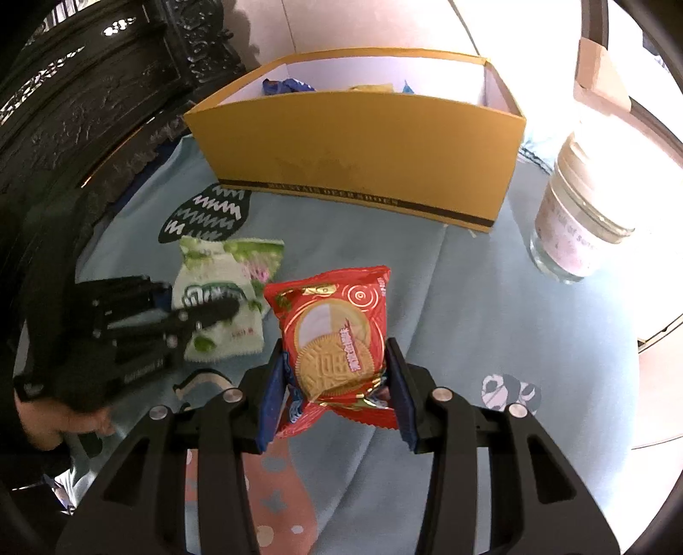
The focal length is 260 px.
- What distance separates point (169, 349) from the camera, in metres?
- 0.12 m
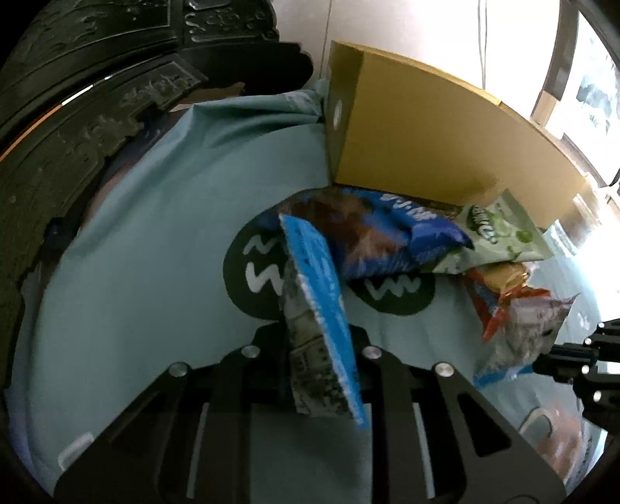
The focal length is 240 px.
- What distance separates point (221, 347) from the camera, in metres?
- 0.11 m
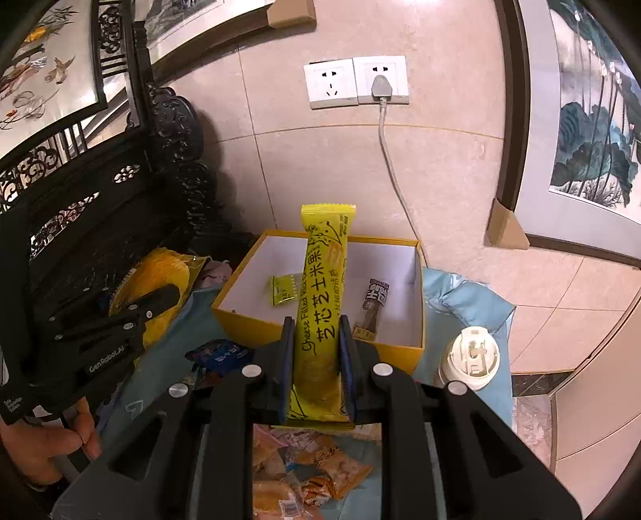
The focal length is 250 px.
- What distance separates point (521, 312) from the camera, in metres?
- 0.49 m
